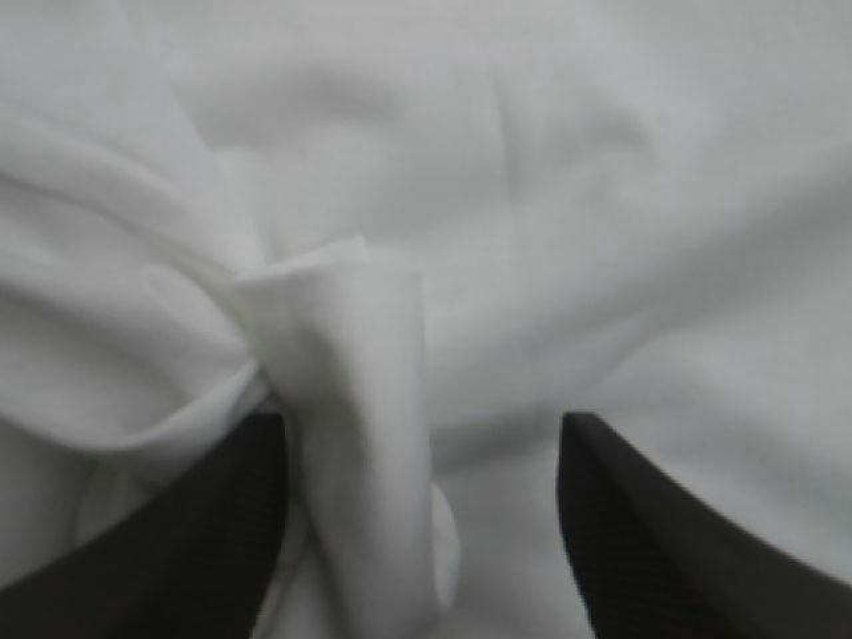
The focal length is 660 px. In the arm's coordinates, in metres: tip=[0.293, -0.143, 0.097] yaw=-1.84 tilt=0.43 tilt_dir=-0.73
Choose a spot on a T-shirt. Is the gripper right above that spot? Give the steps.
T-shirt: pixel (348, 346)
Where the gripper would land: (413, 442)
Offset right in the picture: about -0.013 m
Offset up in the picture: about 0.021 m
Picture right, in the arm's axes = (cos(yaw), sin(yaw)) = (cos(-1.84), sin(-1.84)) = (-0.266, -0.964)
Picture up, in the arm's axes = (-sin(yaw), cos(yaw)) = (0.964, -0.266)
Move = offset right * picture right + offset up * picture up = -0.013 * (-0.266, -0.964) + 0.021 * (0.964, -0.266) = (0.024, 0.007) m
Target = tip + move = (0.293, -0.143) + (0.024, 0.007) = (0.317, -0.136) m
Length of the move = sqrt(0.024^2 + 0.007^2) = 0.025 m
Lined up (within 0.02 m)? 0.025 >= 0.02, so no
